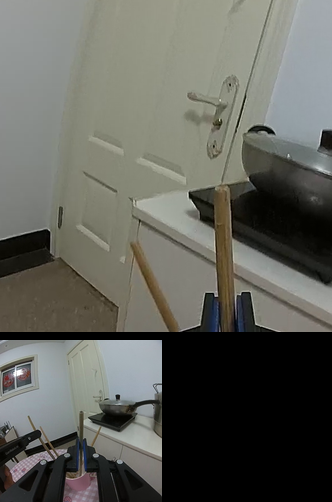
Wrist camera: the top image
3D dist the spot at 26,179 to the wooden chopstick at 226,297 ... 63.4 inches
the spot at 308,170 depth ... 19.3 inches
Distance (the spot at 308,170, the spot at 287,54) ... 20.4 inches
camera depth of the wooden chopstick at 226,297 ... 4.4 inches
